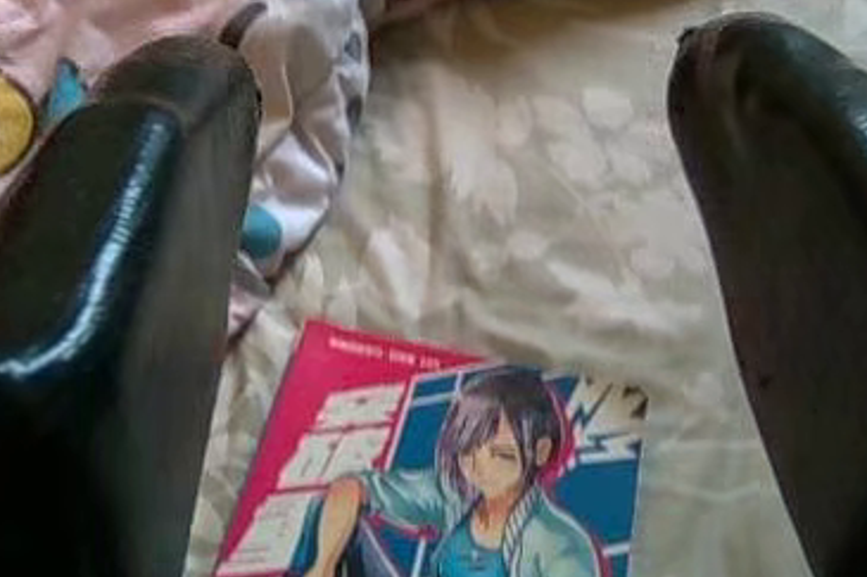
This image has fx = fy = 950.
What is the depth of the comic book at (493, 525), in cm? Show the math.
Actual size ≈ 14.9 cm
Edges: (242, 493), (631, 544)
Apparent size = √((631 - 242)² + (544 - 493)²) = 392 px
Depth = focal length · actual size / apparent size = 950 · 14.9 / 392 = 36.1 cm
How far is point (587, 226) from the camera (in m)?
0.461
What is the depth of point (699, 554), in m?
0.367
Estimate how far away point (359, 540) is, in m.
0.354
